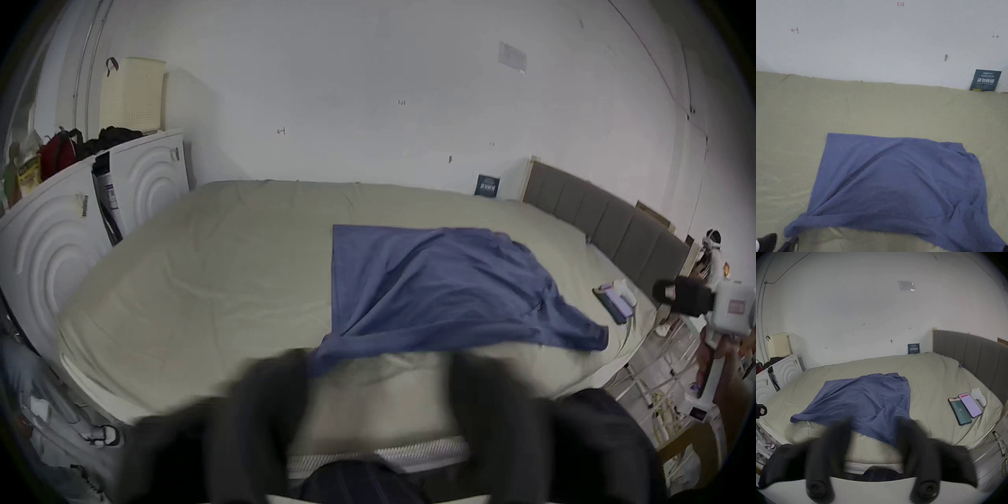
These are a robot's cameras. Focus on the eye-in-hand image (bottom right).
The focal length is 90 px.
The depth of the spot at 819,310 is 0.930m.
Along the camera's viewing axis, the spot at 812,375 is 0.929m out.
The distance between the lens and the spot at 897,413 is 0.342m.
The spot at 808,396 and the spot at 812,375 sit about 0.531m from each other.
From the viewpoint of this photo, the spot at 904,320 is 1.073m away.
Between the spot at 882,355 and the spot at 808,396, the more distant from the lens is the spot at 882,355.
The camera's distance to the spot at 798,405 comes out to 0.449m.
